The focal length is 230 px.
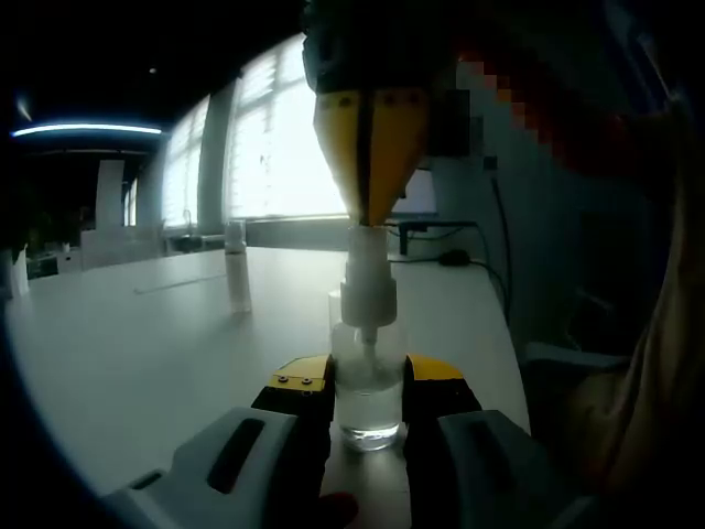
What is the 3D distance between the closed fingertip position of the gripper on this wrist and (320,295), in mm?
273

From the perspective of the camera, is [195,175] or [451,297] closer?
[451,297]

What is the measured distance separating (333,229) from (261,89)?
1.726 meters

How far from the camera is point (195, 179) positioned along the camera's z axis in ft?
7.906

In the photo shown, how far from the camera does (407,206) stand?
110.3 cm

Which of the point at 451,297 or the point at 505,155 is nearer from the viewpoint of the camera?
the point at 451,297

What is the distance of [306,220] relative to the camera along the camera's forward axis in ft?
5.771

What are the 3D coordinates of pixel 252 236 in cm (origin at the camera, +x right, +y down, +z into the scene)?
(-100.8, -17.4, 202.8)

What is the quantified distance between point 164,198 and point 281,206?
10.330ft

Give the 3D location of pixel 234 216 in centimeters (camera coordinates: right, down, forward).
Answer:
(-129.6, -39.5, 213.1)

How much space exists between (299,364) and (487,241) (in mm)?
1285

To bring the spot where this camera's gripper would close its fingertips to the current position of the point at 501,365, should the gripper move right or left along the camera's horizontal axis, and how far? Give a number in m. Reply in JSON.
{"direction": "right", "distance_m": 0.135}

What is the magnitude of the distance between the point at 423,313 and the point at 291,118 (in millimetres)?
1943

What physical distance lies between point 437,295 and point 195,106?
13.982 feet

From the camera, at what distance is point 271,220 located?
6.144ft

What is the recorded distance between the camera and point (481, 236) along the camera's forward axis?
116.5cm

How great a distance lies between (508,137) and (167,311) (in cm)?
144.6

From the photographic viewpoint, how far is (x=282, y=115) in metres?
1.699

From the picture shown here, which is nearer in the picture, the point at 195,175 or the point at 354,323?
the point at 354,323

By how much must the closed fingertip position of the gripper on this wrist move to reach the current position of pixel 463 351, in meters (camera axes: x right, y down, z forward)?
(0.108, 0.048, 0.083)

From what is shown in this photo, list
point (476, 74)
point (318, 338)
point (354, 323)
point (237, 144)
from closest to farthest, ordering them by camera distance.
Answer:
point (354, 323), point (318, 338), point (476, 74), point (237, 144)

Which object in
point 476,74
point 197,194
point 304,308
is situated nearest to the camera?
point 304,308

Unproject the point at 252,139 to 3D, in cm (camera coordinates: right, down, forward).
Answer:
(-103.7, -111.7, 188.6)

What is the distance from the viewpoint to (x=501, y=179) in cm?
100.4

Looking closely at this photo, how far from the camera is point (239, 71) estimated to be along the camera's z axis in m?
1.925

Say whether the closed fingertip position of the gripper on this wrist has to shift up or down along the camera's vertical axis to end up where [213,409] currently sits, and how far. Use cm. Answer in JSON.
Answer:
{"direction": "down", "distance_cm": 5.9}

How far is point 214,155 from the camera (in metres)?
2.146
